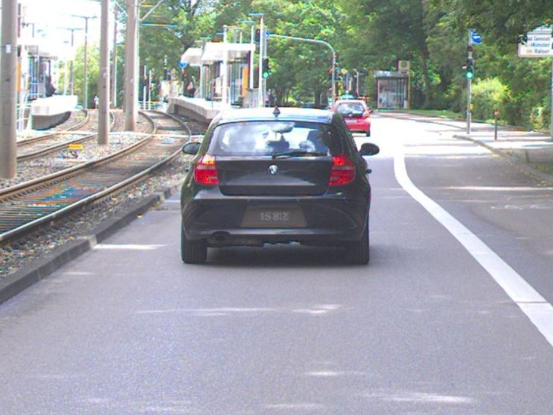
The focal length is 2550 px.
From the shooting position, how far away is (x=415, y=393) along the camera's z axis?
13.3m

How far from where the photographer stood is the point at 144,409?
1248cm

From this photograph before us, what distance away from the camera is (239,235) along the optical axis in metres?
22.1

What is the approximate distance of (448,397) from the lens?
13.0m

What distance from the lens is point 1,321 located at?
1698cm

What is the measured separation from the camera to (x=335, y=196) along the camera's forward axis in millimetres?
21939

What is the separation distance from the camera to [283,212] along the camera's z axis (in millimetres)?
22144
